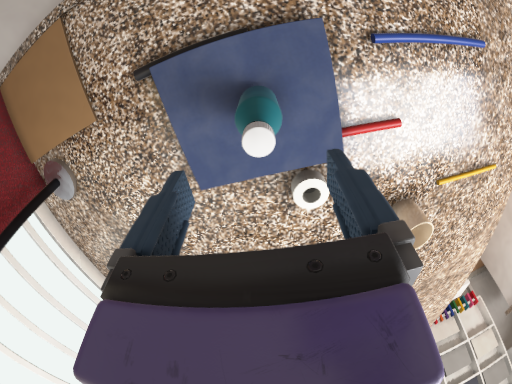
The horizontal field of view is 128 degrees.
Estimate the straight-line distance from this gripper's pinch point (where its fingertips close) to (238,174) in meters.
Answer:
0.253

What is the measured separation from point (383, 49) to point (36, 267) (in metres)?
0.991

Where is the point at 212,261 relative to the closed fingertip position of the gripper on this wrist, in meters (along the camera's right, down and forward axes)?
(-0.014, 0.031, -0.086)

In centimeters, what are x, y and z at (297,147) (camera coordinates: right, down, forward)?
(6.9, -7.4, 37.2)

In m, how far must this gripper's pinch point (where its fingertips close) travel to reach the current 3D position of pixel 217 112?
0.226

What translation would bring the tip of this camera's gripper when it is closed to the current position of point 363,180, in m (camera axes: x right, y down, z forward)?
(0.053, 0.004, -0.049)

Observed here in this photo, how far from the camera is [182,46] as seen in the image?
30.9 cm

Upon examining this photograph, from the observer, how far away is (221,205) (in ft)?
1.596

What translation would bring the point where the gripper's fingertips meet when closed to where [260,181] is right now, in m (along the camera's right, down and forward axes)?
(0.009, -0.011, 0.299)

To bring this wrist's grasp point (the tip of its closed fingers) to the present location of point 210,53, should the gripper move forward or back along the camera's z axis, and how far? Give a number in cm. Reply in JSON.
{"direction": "forward", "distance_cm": 13.2}

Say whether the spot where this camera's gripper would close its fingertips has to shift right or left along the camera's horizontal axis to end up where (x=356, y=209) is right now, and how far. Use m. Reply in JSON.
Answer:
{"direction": "right", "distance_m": 0.042}

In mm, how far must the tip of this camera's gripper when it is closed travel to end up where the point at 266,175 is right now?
253

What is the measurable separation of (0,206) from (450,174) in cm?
111.1

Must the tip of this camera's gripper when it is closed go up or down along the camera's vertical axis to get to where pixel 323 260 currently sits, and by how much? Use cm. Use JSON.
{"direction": "down", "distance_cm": 2.9}

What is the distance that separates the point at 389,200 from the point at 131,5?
66.0cm

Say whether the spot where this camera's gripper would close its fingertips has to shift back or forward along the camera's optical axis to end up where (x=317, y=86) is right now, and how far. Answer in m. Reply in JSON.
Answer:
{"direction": "forward", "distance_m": 0.159}

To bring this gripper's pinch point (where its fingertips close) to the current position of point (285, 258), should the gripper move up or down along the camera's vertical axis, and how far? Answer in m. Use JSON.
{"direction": "down", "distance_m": 0.029}

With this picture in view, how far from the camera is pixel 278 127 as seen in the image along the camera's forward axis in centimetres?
24.9

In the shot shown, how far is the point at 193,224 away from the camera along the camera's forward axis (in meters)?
0.519

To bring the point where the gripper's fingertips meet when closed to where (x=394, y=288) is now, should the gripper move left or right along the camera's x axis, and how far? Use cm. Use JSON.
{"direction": "right", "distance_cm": 3.5}
